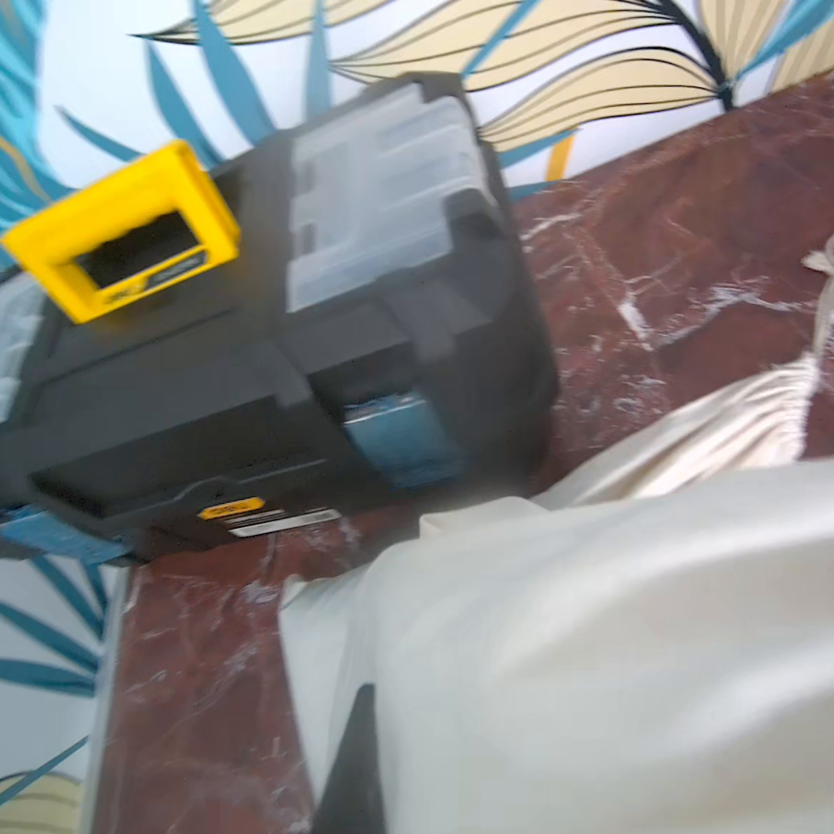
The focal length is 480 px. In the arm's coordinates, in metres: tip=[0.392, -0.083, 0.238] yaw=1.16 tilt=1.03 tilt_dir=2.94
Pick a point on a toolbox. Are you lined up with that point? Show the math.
Toolbox: at (305, 381)
Spot straight below the gripper: (516, 719)
Gap right in the picture ~ -0.062 m
Gap up in the picture ~ 0.127 m
Picture right, in the arm's axes = (cos(yaw), sin(yaw)) = (cos(1.16), sin(1.16)) = (0.399, 0.917)
Picture up, in the arm's axes = (-sin(yaw), cos(yaw)) = (-0.917, 0.399)
Move = gap right * picture right + gap up * picture up = -0.062 * (0.399, 0.917) + 0.127 * (-0.917, 0.399) = (-0.141, -0.006) m
New position = tip + move = (0.392, -0.083) + (-0.141, -0.006) = (0.251, -0.089) m
Length of the move = sqrt((-0.141)**2 + (-0.006)**2) = 0.141 m
Lined up (within 0.02 m)? 0.141 >= 0.02, so no
